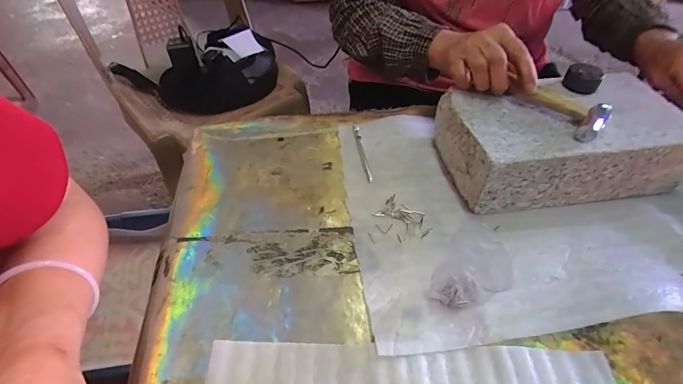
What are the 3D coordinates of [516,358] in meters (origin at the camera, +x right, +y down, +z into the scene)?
(0.141, 0.134, 0.299)

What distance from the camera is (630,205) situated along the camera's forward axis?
41.3 centimetres

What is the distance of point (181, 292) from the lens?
0.339 metres

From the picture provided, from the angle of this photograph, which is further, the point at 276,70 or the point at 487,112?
the point at 276,70

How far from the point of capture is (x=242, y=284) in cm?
35.0

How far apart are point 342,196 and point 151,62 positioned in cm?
78.4

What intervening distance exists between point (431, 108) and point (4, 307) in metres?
0.481

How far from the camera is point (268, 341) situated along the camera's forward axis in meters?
0.314

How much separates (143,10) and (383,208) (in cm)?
86.0

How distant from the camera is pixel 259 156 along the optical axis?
1.550 ft

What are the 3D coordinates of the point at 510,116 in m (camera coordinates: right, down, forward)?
(0.183, -0.082, 0.402)

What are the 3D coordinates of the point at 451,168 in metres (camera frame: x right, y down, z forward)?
(0.132, -0.029, 0.443)

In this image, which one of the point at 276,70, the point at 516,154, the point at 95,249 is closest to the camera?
the point at 95,249

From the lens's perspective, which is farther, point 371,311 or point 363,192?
point 363,192

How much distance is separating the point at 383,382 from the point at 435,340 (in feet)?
0.187

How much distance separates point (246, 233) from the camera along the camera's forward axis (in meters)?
0.391

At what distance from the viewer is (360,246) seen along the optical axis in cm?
37.8

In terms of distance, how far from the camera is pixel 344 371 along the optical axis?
295 mm

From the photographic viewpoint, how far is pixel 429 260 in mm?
368

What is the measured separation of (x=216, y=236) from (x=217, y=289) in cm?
6.1

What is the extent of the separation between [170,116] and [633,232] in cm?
81.6

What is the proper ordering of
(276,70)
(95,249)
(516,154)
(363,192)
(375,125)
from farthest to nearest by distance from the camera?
(276,70) → (375,125) → (363,192) → (516,154) → (95,249)

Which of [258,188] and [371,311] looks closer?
[371,311]
